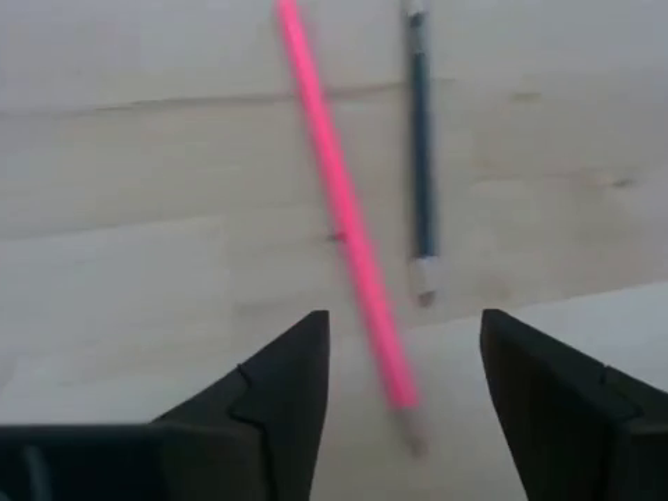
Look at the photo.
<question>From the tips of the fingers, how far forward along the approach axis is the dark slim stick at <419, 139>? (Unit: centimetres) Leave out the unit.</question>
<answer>8.4</answer>
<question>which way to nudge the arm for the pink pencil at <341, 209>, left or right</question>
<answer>left</answer>
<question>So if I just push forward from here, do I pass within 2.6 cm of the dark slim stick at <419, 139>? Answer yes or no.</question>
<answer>No</answer>
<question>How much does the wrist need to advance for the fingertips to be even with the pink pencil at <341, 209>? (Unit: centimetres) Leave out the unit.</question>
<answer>5.7</answer>
